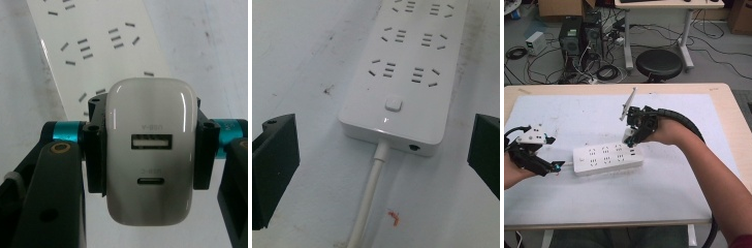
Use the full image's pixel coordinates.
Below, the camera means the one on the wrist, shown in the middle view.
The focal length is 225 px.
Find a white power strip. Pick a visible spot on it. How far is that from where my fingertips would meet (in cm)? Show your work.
Where the fingertips would meet: at (382, 138), depth ≈ 11.4 cm
White power strip: at (405, 62), depth ≈ 20.3 cm
Forward = object depth - fingertip depth = 20.3 - 11.4 = 8.9 cm
Right of the fingertips ≈ 2.8 cm
Down from the fingertips ≈ -6.3 cm
Straight-line distance = sqrt(forward^2 + right^2 + down^2) = sqrt(8.9^2 + 2.8^2 + (-6.3)^2) = 11.3 cm
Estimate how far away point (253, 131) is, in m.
0.22
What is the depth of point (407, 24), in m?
0.22
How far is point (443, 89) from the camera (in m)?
0.19
